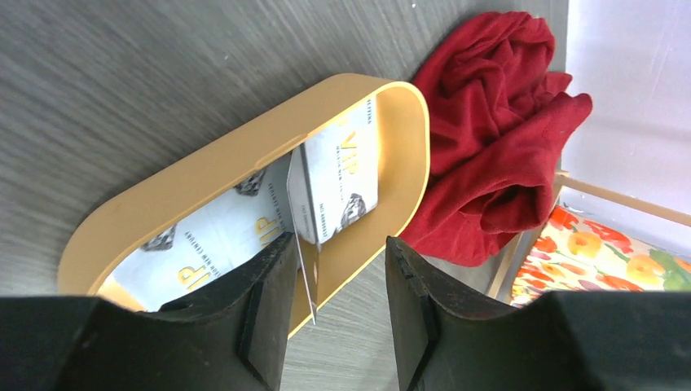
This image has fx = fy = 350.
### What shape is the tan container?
It is a long oval with rounded ends.

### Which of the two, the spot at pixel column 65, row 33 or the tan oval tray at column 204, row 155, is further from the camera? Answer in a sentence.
Depth comparison of the spot at pixel column 65, row 33 and the tan oval tray at column 204, row 155: the farther is the tan oval tray at column 204, row 155.

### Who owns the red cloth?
Can't tell from the photo.

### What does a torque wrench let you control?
How tightly a fastener is turned

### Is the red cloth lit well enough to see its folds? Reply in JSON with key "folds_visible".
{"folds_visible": true}

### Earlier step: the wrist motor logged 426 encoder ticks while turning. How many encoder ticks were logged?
426 ticks

